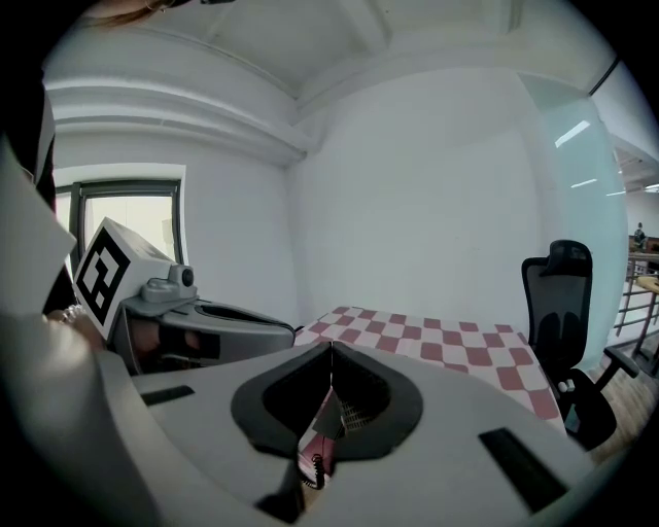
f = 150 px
Q: What distance is the point at (393, 347) from the camera at?
A: ~431 millimeters.
Q: Any idea how far the point at (435, 155) is from the point at (210, 253)?
A: ~1770 millimeters.
Q: how far away is the point at (210, 253) from the camera in this shot
A: ~1001 millimeters.
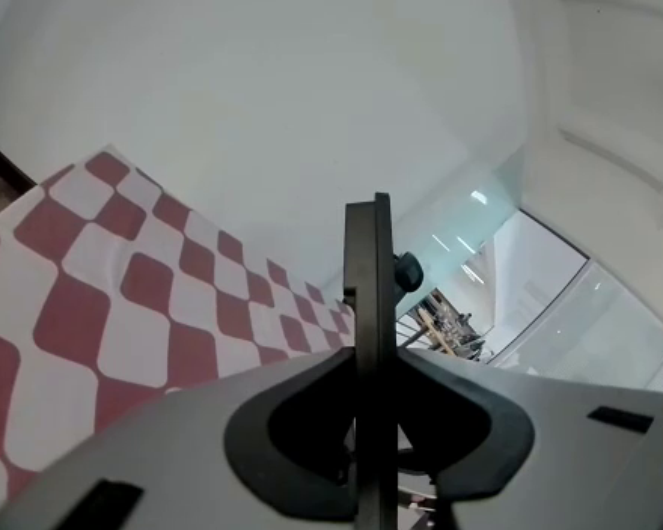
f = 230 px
Q: What distance is the point at (544, 107) from the camera at?
A: ~1269 millimeters.
Q: Any idea how far the point at (359, 148) is from the point at (407, 148)?
A: ~287 millimeters.
Q: how far away is the point at (284, 262) from the camera in this shot
A: ~1331 millimeters.
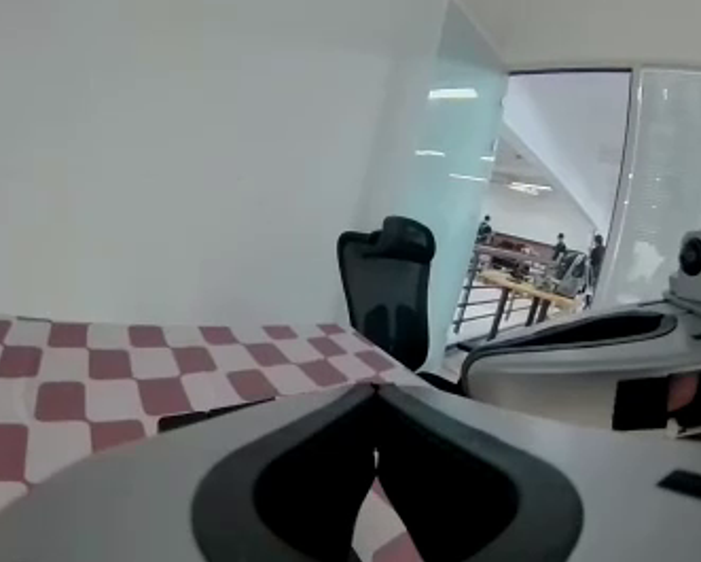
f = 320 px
Q: What distance is the point at (646, 96) from the camera at?
A: ~1252 millimeters.
Q: Any idea how far the point at (591, 376) is from the point at (513, 387)?
A: ~30 millimeters.
Q: how far away is the point at (591, 376) from the camera in this shot
A: ~92 millimeters.
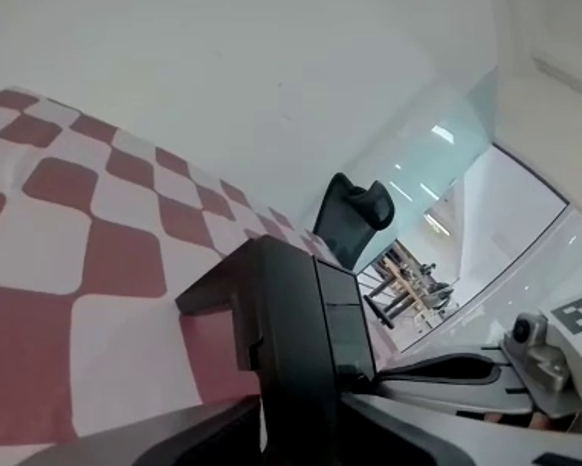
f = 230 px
Q: What distance is the point at (370, 106) from the camera at?
A: ~1159 millimeters.
Q: Any idea how far the point at (356, 77) is from the point at (133, 159)?
A: ~1098 millimeters.
Q: how far away is the point at (356, 77) from the camera in this shot
A: ~1019 millimeters.
